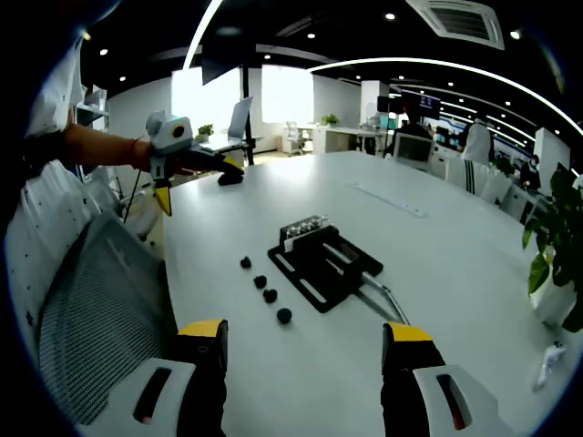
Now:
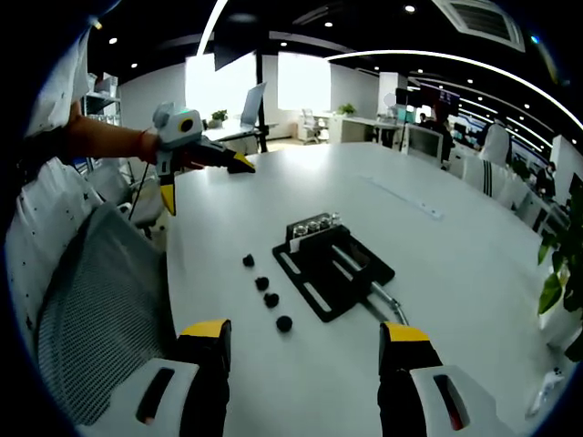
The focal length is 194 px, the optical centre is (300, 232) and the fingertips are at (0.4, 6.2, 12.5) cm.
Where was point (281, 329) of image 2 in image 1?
[281, 320]
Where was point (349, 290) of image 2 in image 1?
[342, 283]
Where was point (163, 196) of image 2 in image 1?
[159, 198]
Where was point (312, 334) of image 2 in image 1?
[311, 324]
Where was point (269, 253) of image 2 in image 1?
[265, 255]
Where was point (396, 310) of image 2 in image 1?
[387, 296]
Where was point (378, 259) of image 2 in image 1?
[366, 255]
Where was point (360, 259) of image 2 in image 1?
[349, 254]
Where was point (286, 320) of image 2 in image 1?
[286, 312]
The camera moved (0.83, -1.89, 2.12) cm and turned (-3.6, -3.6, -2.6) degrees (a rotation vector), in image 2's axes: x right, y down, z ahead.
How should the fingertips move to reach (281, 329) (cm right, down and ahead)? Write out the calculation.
Same point in image 1: (281, 320)
Lens distortion: too large to triangulate
Depth by eye ≈ 20.0 cm
Right of the camera ≈ -2.1 cm
Down from the camera ≈ 11.0 cm
From the fingertips = (right, down, depth) - fingertips = (-2.1, 11.0, 20.0) - (0.4, 6.2, 12.5) = (-2.5, 4.8, 7.5) cm
Is that point where the fingertips would close? no
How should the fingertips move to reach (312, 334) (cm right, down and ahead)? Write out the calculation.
Same point in image 1: (311, 324)
Lens distortion: too large to triangulate
Depth by eye ≈ 20.2 cm
Right of the camera ≈ 1.4 cm
Down from the camera ≈ 11.8 cm
From the fingertips = (right, down, depth) - fingertips = (1.4, 11.8, 20.2) - (0.4, 6.2, 12.5) = (1.0, 5.6, 7.7) cm
Is that point where the fingertips would close? no
